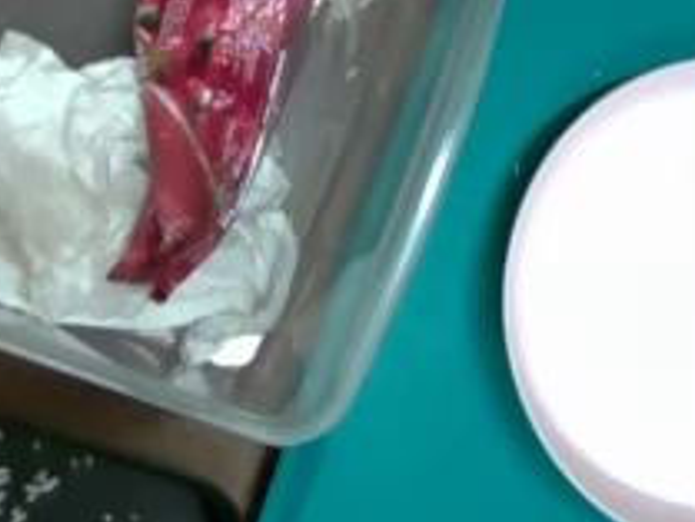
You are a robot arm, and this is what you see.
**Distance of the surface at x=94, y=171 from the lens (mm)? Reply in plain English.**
It's roughly 340 millimetres from the lens.

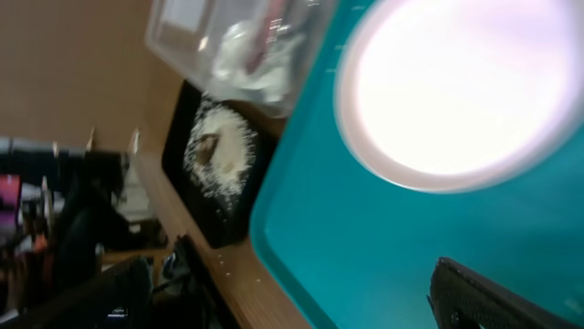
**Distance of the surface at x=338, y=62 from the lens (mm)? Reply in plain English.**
It's roughly 328 millimetres from the lens.

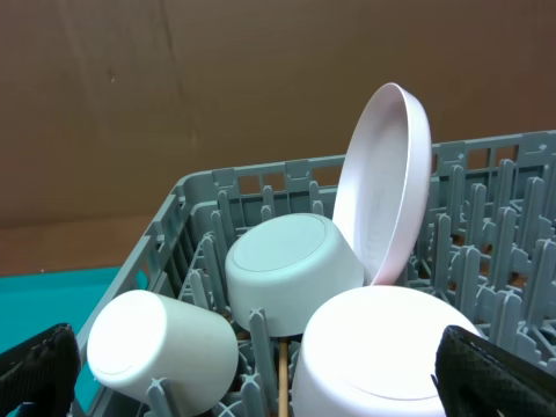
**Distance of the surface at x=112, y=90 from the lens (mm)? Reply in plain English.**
It's roughly 551 millimetres from the lens.

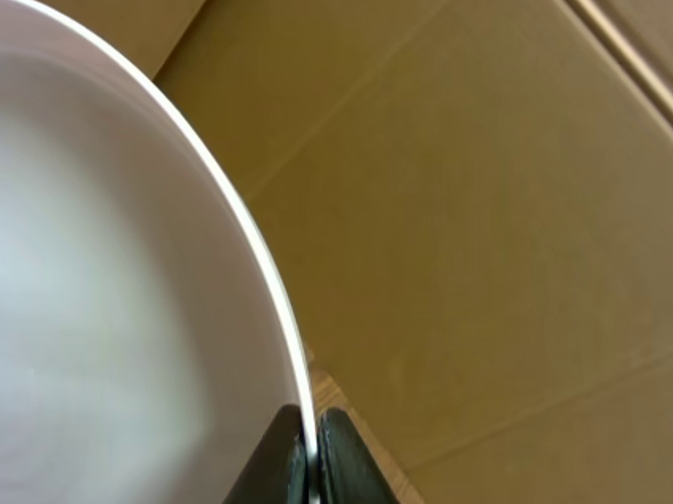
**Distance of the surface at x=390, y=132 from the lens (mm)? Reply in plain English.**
It's roughly 544 millimetres from the lens.

